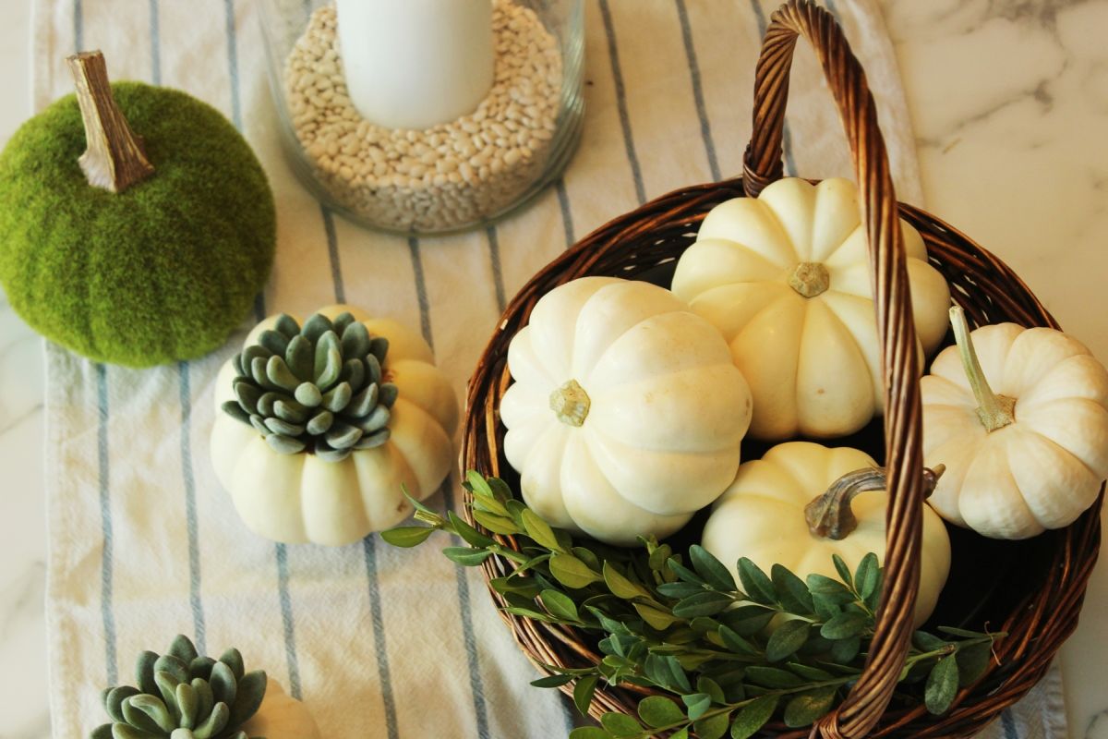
**Question:** What's the depth of the spot at (x=129, y=492) in this frame? Use a full sentence.
**Answer:** The spot at (x=129, y=492) has a depth from the camera of 25.6 inches.

**Question:** What's the range from the camera to the spot at (x=1033, y=368)? Use a full sentence.
**Answer:** In camera coordinates, the spot at (x=1033, y=368) has a depth of 21.4 inches.

**Question:** Pick the farther one: the spot at (x=364, y=383) or the pumpkin stem at (x=844, y=490). Use a full sentence.
**Answer:** Of the spot at (x=364, y=383) and the pumpkin stem at (x=844, y=490), the camera is farther from the spot at (x=364, y=383).

**Question:** depth of the white pumpkin at (x=803, y=303)
Use a full sentence.
**Answer:** In this image, the depth of the white pumpkin at (x=803, y=303) is roughly 22.1 inches.

